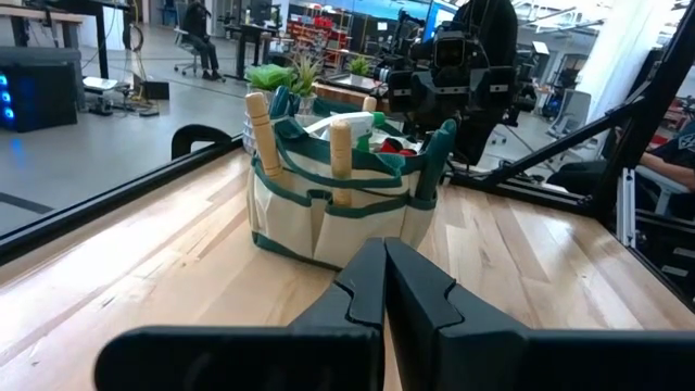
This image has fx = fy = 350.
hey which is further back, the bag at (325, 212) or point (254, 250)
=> point (254, 250)
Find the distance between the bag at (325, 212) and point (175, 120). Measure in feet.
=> 12.1
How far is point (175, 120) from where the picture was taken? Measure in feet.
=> 11.5
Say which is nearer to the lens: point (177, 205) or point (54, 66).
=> point (177, 205)
